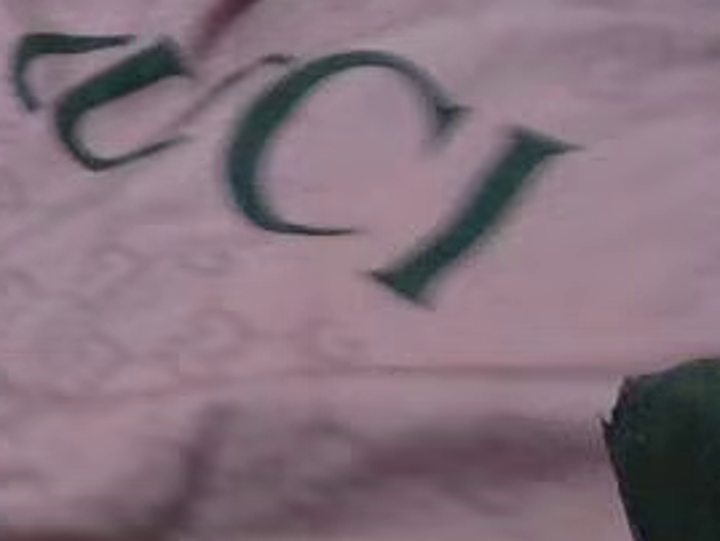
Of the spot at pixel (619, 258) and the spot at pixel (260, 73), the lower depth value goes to the spot at pixel (619, 258).
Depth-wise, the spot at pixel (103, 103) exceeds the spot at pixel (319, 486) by 0.094 m.
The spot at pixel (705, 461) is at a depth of 0.091 m.
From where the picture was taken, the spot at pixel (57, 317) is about 0.220 m away.
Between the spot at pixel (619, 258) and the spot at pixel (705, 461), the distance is 0.108 m.
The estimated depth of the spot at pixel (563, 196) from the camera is 0.208 m.
